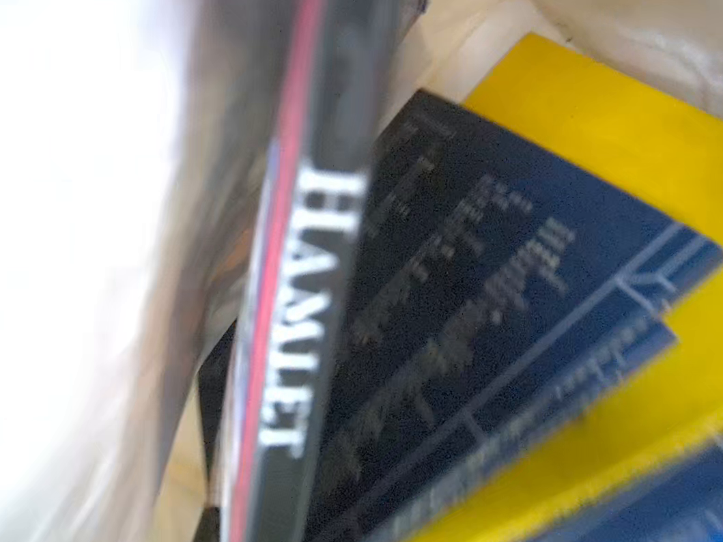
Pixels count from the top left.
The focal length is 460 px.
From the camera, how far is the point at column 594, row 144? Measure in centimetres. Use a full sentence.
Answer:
The point at column 594, row 144 appears at a camera distance of 18.8 centimetres.
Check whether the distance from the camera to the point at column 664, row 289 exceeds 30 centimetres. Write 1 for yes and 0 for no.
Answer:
0
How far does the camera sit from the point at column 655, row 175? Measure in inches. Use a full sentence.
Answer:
Seen from the camera, the point at column 655, row 175 lies at a depth of 6.7 inches.
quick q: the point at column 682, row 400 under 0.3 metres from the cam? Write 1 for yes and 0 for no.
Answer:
1
